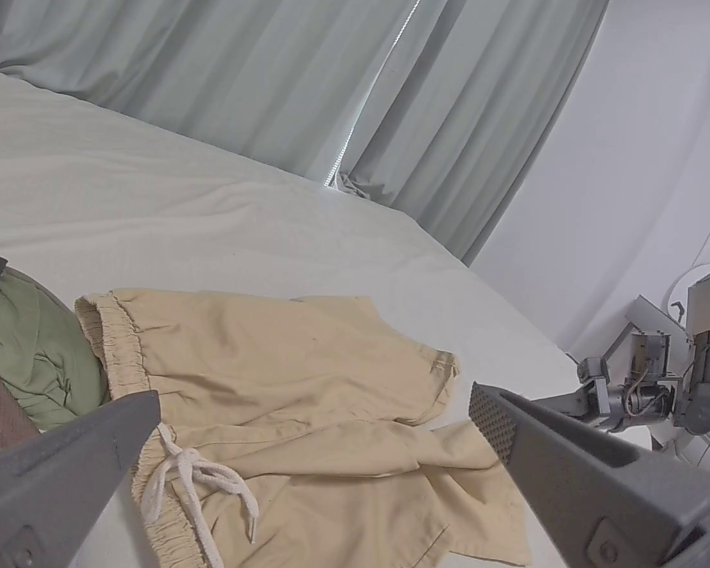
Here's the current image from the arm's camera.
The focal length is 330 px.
**Question:** Please identify which of the surface at (158,255) and the surface at (269,255) is nearest the camera. Format: JSON
**Answer:** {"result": "surface at (158,255)"}

**Question:** For this image, is the camera closer to the surface at (518,231) or not, when compared with the surface at (111,170)? Format: JSON
**Answer:** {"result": false}

**Question:** What's the range from the camera to the surface at (412,500) (mm)? Format: JSON
**Answer:** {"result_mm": 308}

